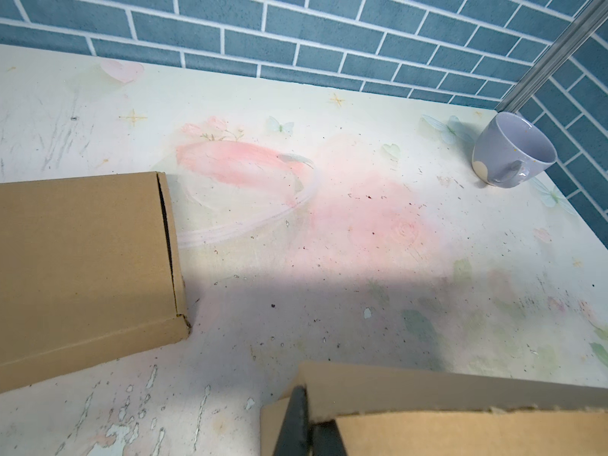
| pixel (437, 115) distance to camera (centimeters) | 56.9 |
| pixel (109, 289) distance to camera (centimeters) | 19.4 |
| pixel (36, 43) distance to camera (centimeters) | 39.2 |
| pixel (318, 281) distance to camera (centimeters) | 28.8 |
| pixel (374, 140) distance to camera (centimeters) | 46.1 |
